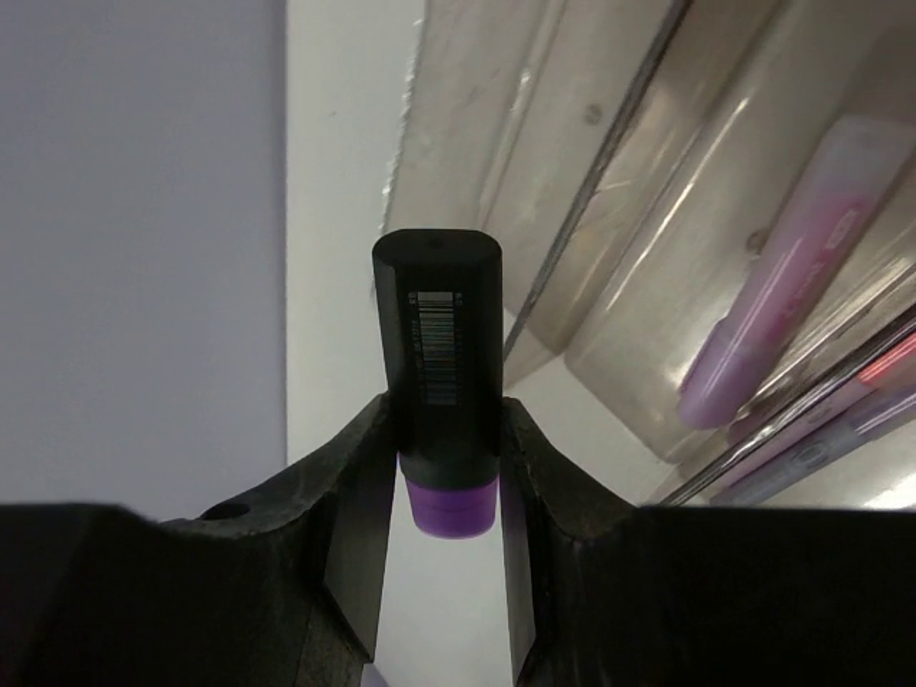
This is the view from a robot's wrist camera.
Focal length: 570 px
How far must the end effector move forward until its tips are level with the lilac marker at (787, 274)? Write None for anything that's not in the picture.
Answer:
Roughly 46 mm ahead of the tips.
